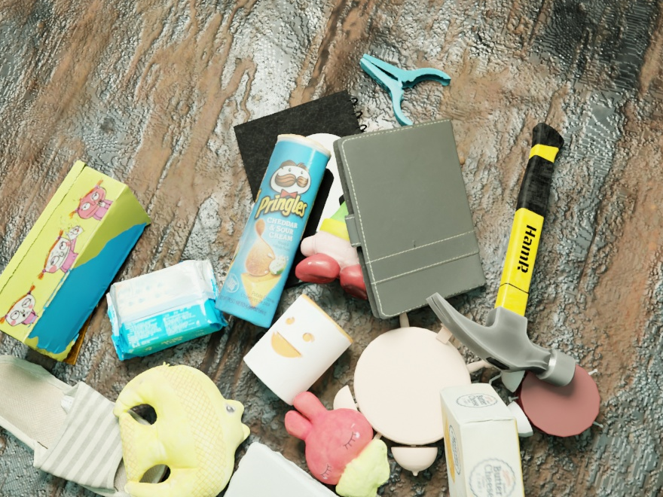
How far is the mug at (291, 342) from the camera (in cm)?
81.5
